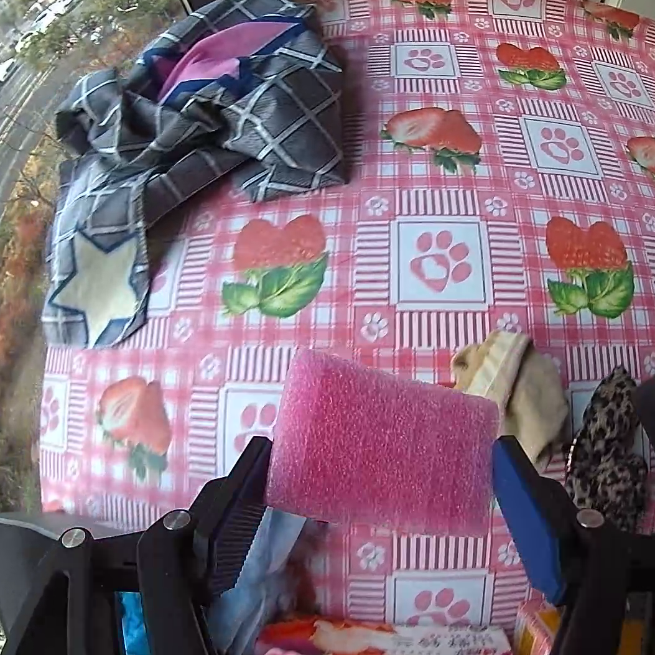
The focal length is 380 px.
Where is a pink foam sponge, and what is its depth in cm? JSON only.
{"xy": [369, 447], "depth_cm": 10.3}
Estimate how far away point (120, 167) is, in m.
0.258
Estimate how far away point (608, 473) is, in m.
0.192
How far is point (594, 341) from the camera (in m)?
0.251
